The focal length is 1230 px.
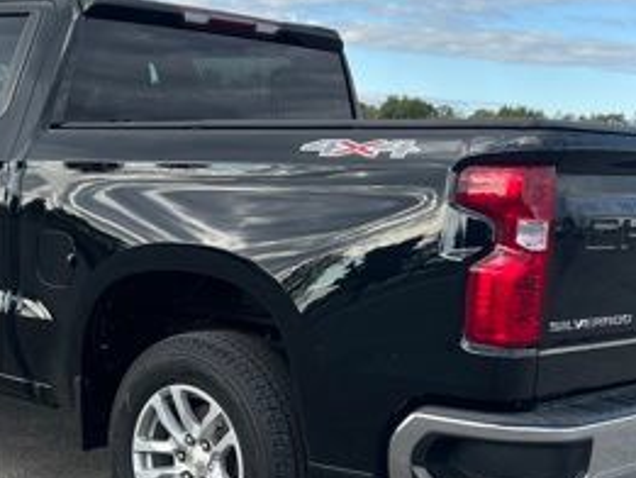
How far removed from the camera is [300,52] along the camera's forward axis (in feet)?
18.7

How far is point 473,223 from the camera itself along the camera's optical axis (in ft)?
11.0

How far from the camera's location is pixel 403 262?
346 cm

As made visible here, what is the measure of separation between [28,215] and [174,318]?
67cm

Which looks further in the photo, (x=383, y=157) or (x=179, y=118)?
(x=179, y=118)

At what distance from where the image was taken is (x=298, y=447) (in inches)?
149

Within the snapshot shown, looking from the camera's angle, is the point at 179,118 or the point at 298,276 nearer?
the point at 298,276

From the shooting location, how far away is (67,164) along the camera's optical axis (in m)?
4.40

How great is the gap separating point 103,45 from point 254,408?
1791mm

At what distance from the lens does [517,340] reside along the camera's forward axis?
3.34 metres

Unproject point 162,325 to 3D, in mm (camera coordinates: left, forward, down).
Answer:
(574, 4487, 317)

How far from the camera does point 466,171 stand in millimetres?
3371

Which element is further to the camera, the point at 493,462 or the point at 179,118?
the point at 179,118

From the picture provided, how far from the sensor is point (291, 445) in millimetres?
3767

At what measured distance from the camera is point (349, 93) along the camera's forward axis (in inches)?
235

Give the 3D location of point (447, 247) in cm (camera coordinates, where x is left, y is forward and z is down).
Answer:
(-35, 338, 3)

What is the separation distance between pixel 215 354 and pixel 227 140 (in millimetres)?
688

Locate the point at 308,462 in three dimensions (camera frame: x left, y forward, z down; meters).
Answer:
(0.03, 3.72, 0.68)

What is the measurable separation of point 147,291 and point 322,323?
969 millimetres

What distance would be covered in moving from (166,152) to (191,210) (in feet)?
0.85

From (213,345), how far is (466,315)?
0.97m
